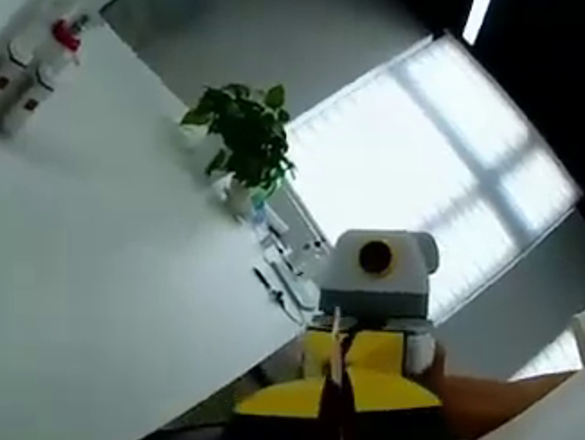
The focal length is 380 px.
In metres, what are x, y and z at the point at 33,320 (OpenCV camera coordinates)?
(-0.217, 0.085, 0.254)

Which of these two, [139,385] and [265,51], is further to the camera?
[265,51]

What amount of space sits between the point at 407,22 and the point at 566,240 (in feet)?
6.912

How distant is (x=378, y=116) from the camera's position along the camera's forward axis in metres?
2.643

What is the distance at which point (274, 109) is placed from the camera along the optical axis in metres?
1.230

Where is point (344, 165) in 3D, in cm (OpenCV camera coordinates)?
(36.4, -38.5, 263.2)

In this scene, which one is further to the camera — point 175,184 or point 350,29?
point 350,29

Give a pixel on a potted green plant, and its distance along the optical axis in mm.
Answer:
(240, 136), 1097 mm

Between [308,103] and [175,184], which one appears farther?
[308,103]

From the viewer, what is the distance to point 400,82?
8.713 feet

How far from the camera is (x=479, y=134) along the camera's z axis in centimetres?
247.9

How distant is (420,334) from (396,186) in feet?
7.989

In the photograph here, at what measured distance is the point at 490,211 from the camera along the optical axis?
2.384 meters

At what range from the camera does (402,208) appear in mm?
2511

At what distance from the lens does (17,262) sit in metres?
0.271

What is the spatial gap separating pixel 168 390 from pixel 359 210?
2.289m

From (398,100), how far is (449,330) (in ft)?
5.527

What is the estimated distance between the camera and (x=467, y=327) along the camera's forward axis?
7.413 ft

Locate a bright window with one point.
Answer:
(443, 172)
